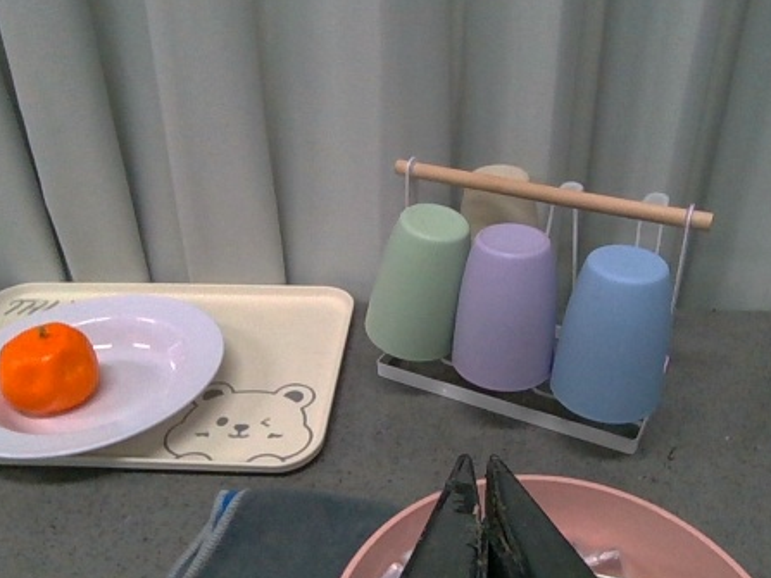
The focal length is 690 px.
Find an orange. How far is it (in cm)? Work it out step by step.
Position in the image: (49, 371)
Opposite edges: (33, 329), (61, 411)
Size in pixels = √((61 - 33)² + (411 - 329)²) = 87 px
True size ≈ 6.9 cm
Depth = focal length × true size / size in pixels = 690 × 6.9 / 87 = 54.7 cm
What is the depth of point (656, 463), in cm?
51.7
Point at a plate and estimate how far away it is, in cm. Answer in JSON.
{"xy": [156, 344], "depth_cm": 64.3}
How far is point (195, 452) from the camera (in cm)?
52.8
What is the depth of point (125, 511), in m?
0.48
